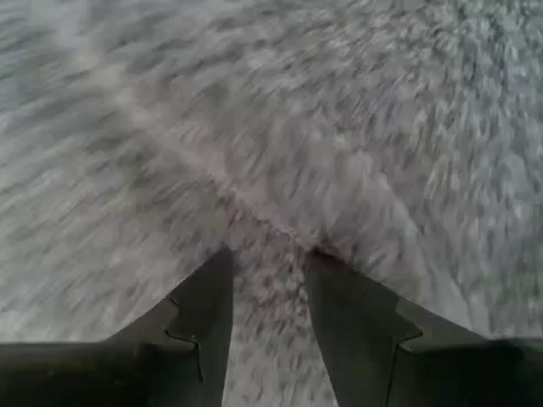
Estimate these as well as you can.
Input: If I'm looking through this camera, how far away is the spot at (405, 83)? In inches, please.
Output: ~3.8 in
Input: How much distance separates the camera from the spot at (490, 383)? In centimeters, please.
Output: ~4.2 cm
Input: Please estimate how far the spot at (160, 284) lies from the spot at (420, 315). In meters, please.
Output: ~0.071 m
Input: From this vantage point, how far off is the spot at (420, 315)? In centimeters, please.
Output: ~6.8 cm
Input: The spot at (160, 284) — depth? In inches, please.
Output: ~4.2 in
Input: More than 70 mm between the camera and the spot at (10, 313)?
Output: yes
